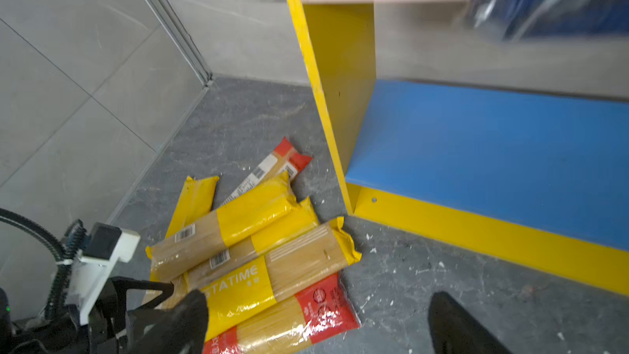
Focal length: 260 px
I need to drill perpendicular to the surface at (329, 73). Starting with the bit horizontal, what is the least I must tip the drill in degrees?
1 degree
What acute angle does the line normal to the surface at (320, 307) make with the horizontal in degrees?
86 degrees
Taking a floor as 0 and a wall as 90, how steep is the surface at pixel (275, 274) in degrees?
7 degrees
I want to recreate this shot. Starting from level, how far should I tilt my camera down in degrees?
58 degrees
